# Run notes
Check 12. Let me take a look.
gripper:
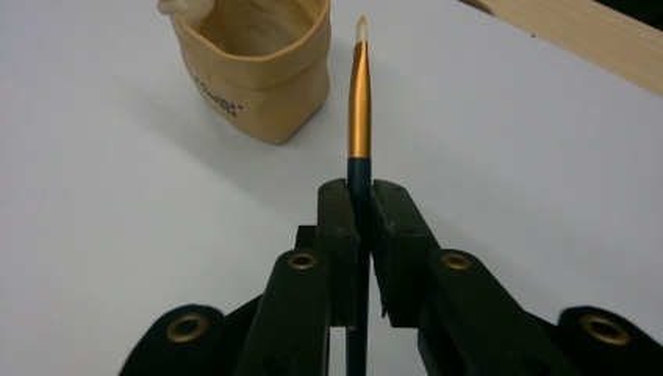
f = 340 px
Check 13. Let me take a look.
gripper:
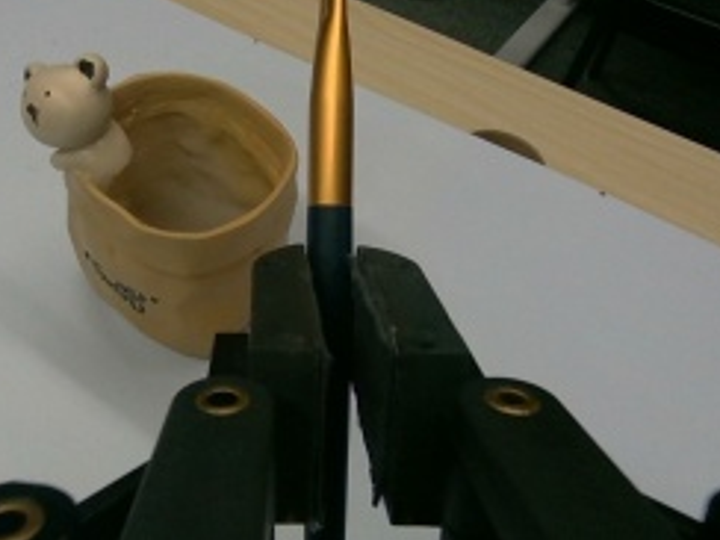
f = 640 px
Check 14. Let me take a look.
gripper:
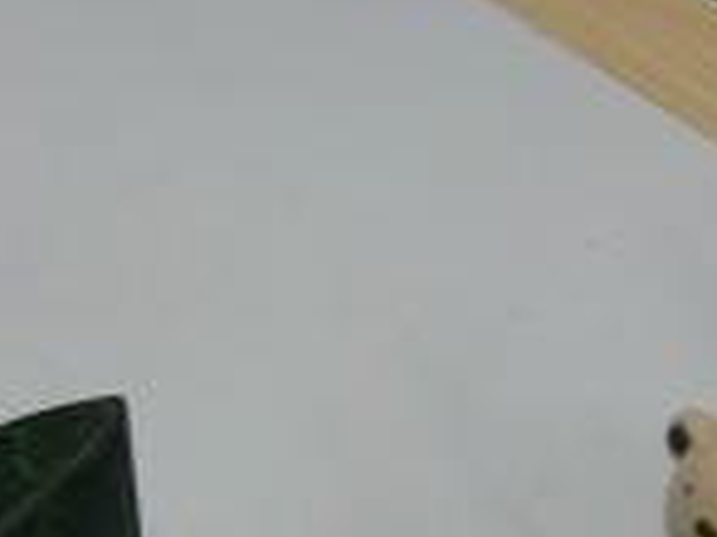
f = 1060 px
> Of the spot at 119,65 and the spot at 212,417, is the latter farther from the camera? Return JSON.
{"value": false}
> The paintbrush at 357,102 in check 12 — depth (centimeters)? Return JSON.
{"value_cm": 8.6}
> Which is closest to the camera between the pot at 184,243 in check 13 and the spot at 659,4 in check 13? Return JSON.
{"value": "pot at 184,243 in check 13"}
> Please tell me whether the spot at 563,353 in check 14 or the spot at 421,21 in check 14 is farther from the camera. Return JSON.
{"value": "spot at 421,21 in check 14"}
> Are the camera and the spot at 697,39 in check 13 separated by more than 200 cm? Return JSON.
{"value": false}
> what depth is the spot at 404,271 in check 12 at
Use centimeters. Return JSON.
{"value_cm": 7.0}
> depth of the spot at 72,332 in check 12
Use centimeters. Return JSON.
{"value_cm": 17.2}
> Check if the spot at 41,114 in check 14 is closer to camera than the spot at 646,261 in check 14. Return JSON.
{"value": false}
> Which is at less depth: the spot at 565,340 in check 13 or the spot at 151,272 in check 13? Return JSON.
{"value": "spot at 151,272 in check 13"}
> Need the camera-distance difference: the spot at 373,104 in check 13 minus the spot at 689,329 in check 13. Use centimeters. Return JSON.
{"value_cm": 5.9}
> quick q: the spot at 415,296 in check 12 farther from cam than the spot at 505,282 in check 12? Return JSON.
{"value": false}
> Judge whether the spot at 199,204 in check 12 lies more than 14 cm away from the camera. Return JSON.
{"value": true}
